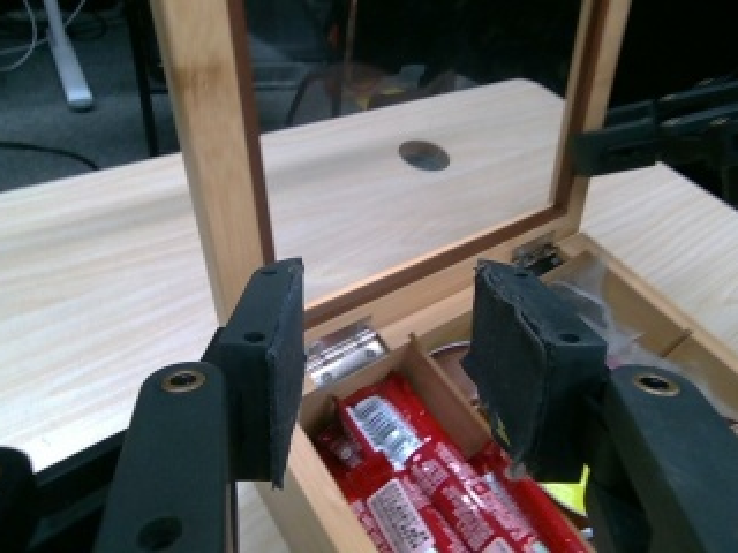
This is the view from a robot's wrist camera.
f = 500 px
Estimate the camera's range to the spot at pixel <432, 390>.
22.8 cm
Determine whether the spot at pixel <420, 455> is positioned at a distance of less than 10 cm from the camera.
no
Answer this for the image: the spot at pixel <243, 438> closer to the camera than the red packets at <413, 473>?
yes
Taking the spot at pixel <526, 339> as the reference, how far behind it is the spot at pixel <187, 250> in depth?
26.0 cm
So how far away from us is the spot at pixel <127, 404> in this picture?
26.0 cm
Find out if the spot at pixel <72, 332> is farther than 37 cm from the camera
no
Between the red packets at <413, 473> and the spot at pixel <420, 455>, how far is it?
0.8 cm
